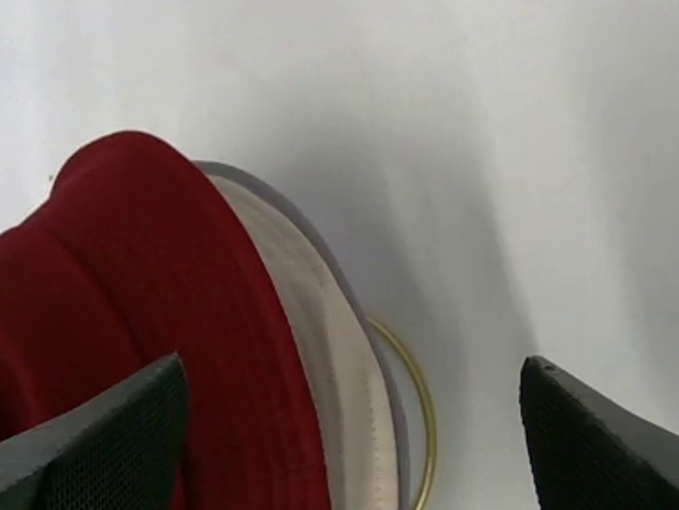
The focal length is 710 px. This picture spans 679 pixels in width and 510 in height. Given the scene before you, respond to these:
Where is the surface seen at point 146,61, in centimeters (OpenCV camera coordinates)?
(-13.9, -14.0, 52.4)

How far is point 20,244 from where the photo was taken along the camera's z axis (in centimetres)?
23.2

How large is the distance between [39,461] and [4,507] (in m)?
0.01

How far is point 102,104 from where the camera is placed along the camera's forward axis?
1.824 feet

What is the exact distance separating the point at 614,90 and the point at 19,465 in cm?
28.4

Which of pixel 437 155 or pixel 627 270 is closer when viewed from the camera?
pixel 627 270

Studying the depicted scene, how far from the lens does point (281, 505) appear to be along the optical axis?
22.3cm

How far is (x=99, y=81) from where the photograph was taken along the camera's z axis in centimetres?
56.2

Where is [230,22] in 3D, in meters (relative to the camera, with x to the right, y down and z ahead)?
(-0.070, -0.149, 0.467)

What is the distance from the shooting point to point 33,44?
0.63m

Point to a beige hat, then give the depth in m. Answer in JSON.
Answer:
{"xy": [350, 448], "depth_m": 0.241}

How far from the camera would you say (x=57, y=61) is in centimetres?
60.4

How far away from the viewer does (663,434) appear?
100mm

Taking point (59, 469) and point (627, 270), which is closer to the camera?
point (59, 469)

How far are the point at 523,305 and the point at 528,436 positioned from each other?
7.32 inches

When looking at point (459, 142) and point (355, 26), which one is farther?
point (355, 26)

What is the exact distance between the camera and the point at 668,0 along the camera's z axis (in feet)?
0.96

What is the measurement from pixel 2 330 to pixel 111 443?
11.2 centimetres
